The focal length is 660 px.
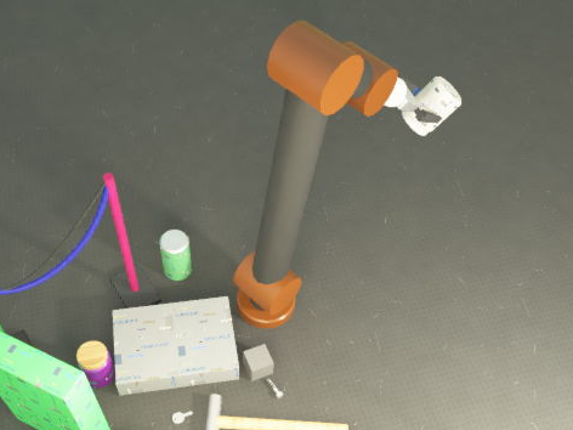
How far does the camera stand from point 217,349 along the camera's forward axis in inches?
54.48

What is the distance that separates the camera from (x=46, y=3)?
216.5cm

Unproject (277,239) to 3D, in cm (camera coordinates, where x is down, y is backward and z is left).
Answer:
(5.0, -129.6, 1.9)

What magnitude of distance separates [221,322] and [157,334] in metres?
0.141

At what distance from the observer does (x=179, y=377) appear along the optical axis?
1.346 meters

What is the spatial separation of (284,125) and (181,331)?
539 mm

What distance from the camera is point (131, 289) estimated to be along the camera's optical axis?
150.6 cm

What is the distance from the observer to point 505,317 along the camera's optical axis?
1551mm

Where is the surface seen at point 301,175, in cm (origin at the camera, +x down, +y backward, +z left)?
(-6.8, -117.7, -2.6)

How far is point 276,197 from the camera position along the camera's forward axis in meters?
1.223

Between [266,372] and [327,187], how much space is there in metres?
0.566

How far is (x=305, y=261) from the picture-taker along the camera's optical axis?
161.2cm

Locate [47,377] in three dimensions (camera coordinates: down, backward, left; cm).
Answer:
(26.5, -105.2, 39.1)

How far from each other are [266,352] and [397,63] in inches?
43.12

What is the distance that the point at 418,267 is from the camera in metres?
1.623

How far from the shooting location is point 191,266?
1.555 metres
